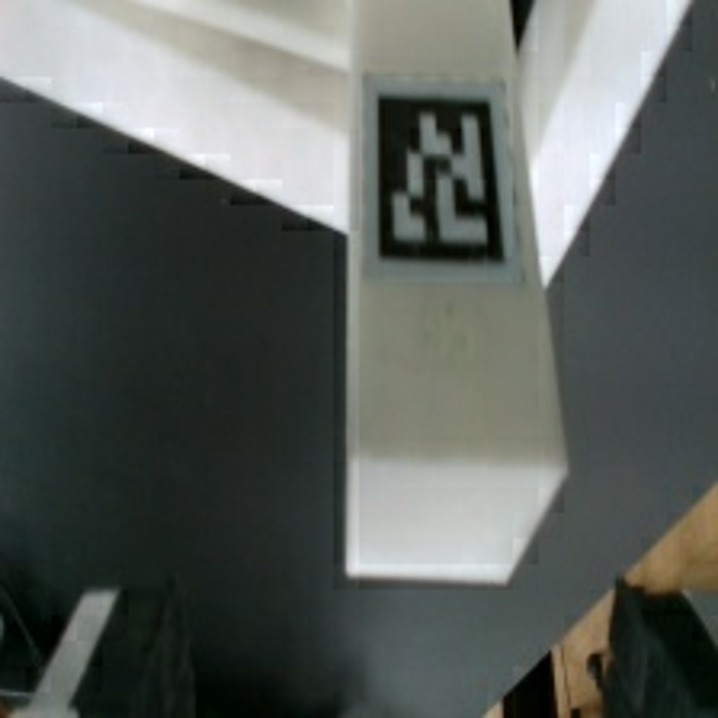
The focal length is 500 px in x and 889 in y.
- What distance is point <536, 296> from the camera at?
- 0.079 m.
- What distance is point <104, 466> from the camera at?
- 0.282 m.
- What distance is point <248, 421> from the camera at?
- 0.255 m.
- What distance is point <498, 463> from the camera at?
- 0.071 m.
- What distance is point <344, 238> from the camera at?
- 0.197 m.
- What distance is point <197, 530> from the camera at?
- 0.310 m.
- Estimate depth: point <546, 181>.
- 0.143 m.
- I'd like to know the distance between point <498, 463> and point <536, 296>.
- 0.018 m.
